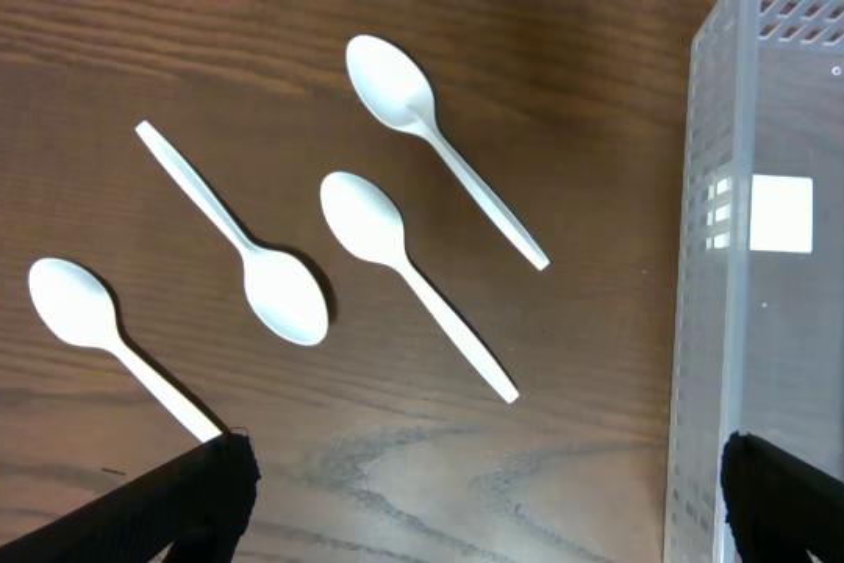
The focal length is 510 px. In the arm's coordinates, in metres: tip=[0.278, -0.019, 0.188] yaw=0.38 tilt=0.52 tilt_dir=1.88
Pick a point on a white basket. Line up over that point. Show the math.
White basket: at (829, 341)
Spot straight below the gripper: (467, 363)
Offset right in the picture ≈ 0.214 m
Offset up in the picture ≈ 0.013 m
Picture right, in the arm's axes = (cos(yaw), sin(yaw)) = (cos(0.38), sin(0.38)) = (0.929, 0.371)
Picture up, in the arm's axes = (-sin(yaw), cos(yaw)) = (-0.371, 0.929)
Move = offset right * picture right + offset up * picture up = 0.214 * (0.929, 0.371) + 0.013 * (-0.371, 0.929) = (0.194, 0.091) m
New position = tip + move = (0.278, -0.019) + (0.194, 0.091) = (0.472, 0.072) m
Distance to move = sqrt(0.194^2 + 0.091^2) = 0.214 m
Lined up before moving (within 0.02 m)? 0.214 >= 0.02, so no
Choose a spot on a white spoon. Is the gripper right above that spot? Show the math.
White spoon: at (71, 297)
Spot straight below the gripper: (467, 363)
Offset right in the picture ≈ -0.228 m
Offset up in the picture ≈ 0.035 m
Picture right, in the arm's axes = (cos(yaw), sin(yaw)) = (cos(0.38), sin(0.38)) = (0.929, 0.371)
Picture up, in the arm's axes = (-sin(yaw), cos(yaw)) = (-0.371, 0.929)
Move = offset right * picture right + offset up * picture up = -0.228 * (0.929, 0.371) + 0.035 * (-0.371, 0.929) = (-0.225, -0.052) m
New position = tip + move = (0.278, -0.019) + (-0.225, -0.052) = (0.053, -0.071) m
Distance to move = sqrt((-0.225)^2 + (-0.052)^2) = 0.231 m
Lined up (within 0.02 m)? 0.231 >= 0.02, so no
